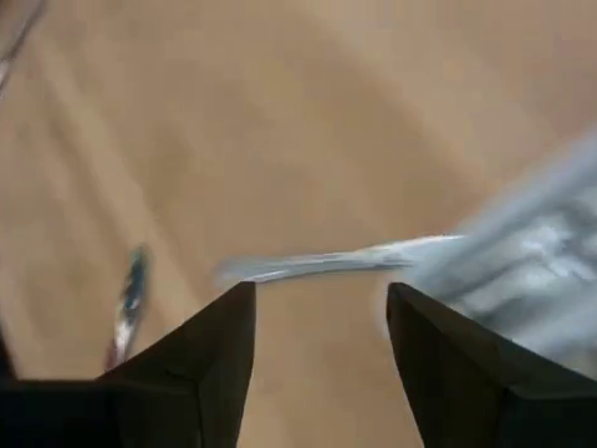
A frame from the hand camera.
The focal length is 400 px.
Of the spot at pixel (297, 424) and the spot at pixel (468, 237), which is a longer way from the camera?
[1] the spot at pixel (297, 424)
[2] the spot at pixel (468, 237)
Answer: 1
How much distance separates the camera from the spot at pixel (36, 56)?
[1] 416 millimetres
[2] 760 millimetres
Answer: 1
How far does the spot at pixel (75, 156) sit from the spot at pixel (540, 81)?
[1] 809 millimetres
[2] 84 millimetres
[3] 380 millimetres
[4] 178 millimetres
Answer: 3
